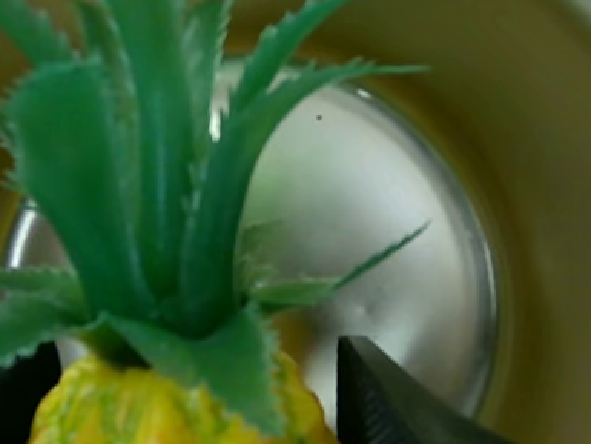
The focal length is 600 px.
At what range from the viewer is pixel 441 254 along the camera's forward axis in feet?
0.490

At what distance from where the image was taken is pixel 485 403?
0.486 ft

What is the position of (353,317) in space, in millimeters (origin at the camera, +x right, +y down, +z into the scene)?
(14, 24, 151)

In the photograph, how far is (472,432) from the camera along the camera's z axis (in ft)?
0.252

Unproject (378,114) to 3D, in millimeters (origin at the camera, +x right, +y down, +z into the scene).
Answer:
(21, -27, 149)

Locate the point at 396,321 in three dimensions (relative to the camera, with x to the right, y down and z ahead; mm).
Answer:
(25, 25, 150)

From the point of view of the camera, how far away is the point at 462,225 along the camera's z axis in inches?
5.82

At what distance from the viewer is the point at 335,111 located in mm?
150

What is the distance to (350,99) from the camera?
150 millimetres

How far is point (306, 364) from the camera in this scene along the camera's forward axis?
0.151 metres

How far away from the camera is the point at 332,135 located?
150 mm

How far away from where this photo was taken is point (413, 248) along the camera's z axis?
0.491 ft
